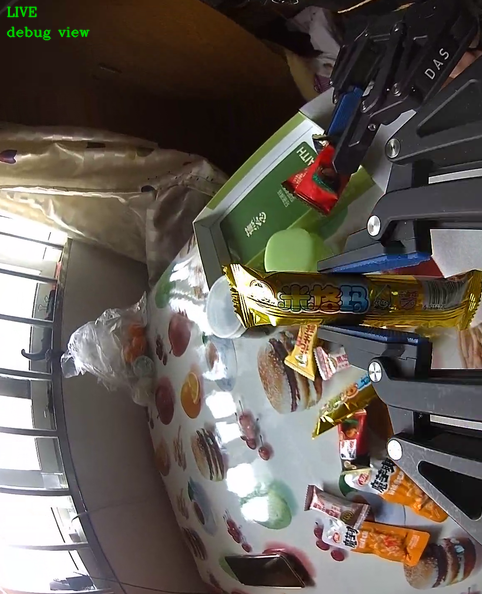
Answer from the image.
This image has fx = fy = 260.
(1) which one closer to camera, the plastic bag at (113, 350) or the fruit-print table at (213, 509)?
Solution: fruit-print table
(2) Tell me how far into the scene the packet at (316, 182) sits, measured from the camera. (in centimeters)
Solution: 14.9
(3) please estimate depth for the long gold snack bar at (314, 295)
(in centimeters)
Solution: 10.6
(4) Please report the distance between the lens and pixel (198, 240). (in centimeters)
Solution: 38.9
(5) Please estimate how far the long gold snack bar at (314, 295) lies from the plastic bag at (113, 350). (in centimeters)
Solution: 48.2
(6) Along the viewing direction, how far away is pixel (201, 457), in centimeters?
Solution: 36.7
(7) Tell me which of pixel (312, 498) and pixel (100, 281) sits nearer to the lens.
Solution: pixel (312, 498)
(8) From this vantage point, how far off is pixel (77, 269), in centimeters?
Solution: 66.7
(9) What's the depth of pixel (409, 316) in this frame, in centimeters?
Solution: 9.8
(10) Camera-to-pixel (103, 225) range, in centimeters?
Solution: 71.3
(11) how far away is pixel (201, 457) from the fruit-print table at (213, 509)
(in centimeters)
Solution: 10.4
